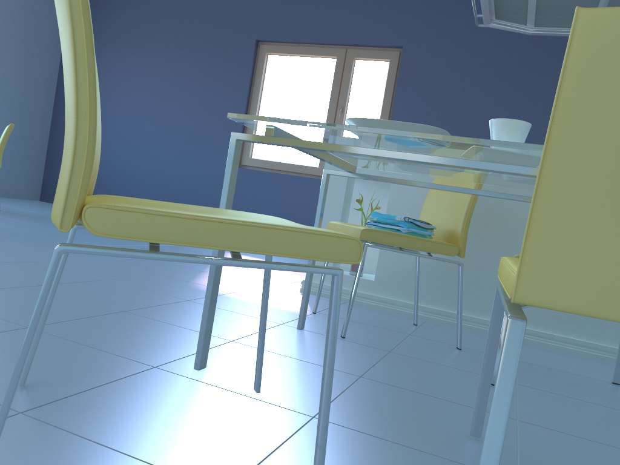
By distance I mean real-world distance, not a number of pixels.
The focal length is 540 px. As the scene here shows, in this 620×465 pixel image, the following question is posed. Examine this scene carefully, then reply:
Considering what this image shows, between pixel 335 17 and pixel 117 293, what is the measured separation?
3.88 m

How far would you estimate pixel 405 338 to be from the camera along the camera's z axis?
6.52 feet

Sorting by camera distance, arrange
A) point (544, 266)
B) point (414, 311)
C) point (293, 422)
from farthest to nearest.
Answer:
point (414, 311), point (293, 422), point (544, 266)

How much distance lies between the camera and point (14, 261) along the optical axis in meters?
2.20

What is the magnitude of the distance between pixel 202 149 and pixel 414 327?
3782 millimetres

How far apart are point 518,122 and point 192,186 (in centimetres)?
464

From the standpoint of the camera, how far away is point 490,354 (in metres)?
1.08

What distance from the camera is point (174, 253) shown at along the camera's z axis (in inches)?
28.3

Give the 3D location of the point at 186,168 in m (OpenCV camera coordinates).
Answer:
(-1.27, -0.66, 5.53)

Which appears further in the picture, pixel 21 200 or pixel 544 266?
pixel 21 200

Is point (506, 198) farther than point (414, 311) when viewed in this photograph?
No

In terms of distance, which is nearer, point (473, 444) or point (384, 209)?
point (473, 444)

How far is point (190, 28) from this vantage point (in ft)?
18.2

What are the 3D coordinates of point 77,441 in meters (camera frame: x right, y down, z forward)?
(-0.36, 0.32, 0.82)

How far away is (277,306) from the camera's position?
2.20m

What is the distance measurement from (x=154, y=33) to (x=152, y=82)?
20.6 inches

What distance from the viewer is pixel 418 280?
225 centimetres

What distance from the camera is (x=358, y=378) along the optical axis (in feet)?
4.56

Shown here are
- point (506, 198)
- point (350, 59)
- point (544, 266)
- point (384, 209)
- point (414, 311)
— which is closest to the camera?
point (544, 266)

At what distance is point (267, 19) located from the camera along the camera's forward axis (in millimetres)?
5234

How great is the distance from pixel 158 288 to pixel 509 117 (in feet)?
11.2

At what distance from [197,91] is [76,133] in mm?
5092

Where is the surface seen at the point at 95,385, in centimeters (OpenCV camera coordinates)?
(-42, 30, 105)
